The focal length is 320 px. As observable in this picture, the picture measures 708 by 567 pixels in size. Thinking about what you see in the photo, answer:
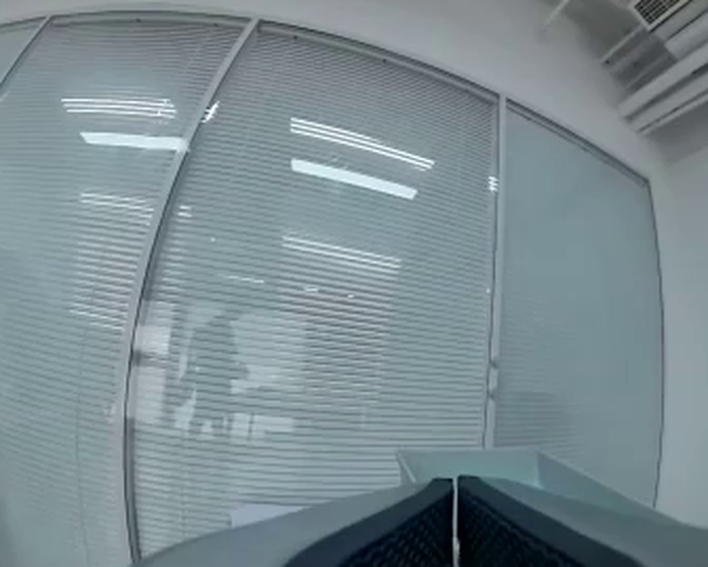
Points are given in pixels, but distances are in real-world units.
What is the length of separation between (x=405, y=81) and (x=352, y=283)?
89.0 centimetres

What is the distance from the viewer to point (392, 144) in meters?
1.14

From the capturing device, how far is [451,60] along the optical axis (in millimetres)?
1290

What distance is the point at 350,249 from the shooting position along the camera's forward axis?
3.332 ft

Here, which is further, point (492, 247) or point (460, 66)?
point (460, 66)

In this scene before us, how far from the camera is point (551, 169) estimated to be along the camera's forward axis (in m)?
1.21

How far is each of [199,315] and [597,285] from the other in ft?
4.82

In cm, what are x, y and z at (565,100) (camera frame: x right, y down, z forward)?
(104.3, -104.4, 135.2)

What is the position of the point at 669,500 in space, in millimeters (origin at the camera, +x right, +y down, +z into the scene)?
(1441, 1061, 805)

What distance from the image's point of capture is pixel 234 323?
36.56 inches

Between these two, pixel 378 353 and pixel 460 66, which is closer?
pixel 378 353

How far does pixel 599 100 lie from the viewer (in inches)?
55.87

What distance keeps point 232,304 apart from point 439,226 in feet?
2.27

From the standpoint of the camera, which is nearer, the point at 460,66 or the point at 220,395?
the point at 220,395

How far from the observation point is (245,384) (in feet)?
2.91

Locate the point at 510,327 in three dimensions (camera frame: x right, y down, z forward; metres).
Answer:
(0.534, 0.149, 0.995)

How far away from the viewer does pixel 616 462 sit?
887 mm

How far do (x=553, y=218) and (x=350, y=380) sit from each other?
3.371ft

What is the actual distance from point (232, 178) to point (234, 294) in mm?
372

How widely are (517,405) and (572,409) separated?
0.868 feet

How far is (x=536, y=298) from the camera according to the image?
1.03m
